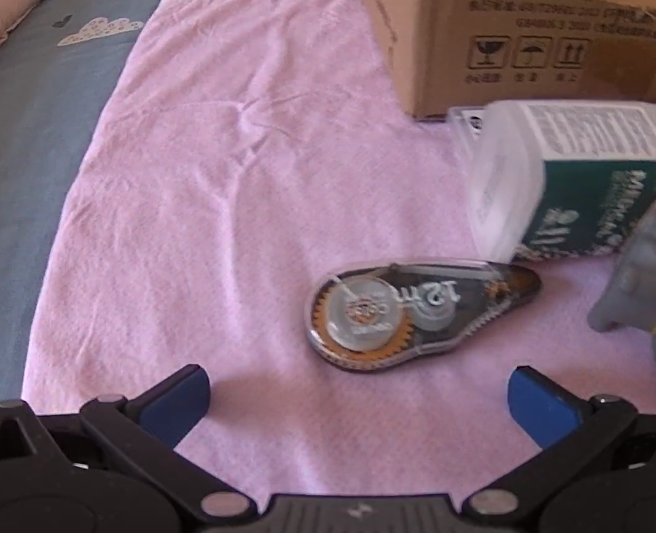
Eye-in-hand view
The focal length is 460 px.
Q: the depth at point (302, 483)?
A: About 134 millimetres
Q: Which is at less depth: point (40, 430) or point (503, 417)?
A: Point (40, 430)
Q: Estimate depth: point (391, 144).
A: About 217 millimetres
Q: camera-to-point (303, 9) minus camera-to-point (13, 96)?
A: About -122 millimetres
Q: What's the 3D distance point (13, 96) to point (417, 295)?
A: About 543 millimetres
